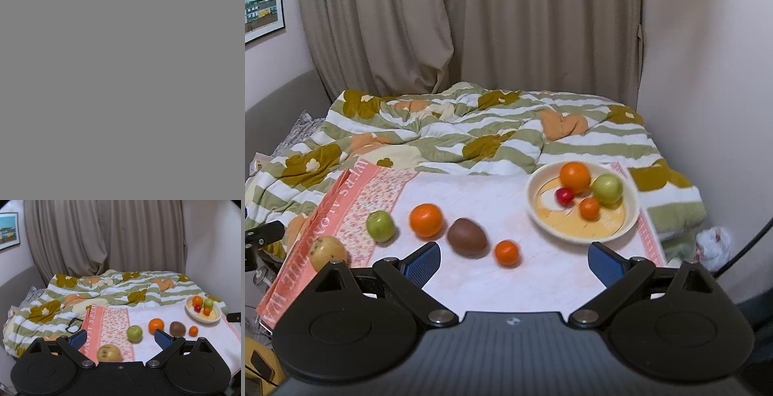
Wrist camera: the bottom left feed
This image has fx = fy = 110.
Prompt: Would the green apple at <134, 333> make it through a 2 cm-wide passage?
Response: no

